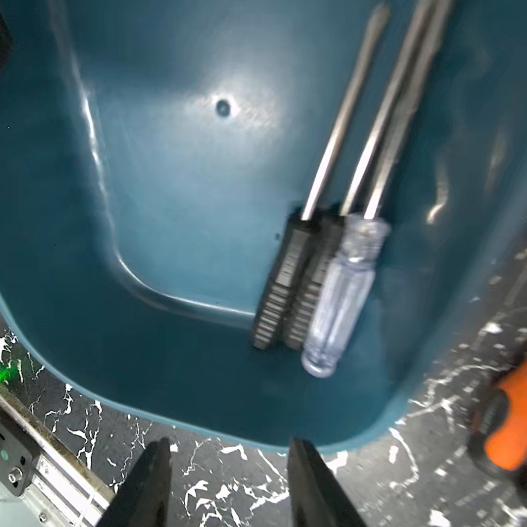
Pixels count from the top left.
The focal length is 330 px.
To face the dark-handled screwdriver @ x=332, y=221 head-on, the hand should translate 4.5 cm right and 3.7 cm up.
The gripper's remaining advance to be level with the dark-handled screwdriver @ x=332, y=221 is 8.5 cm.
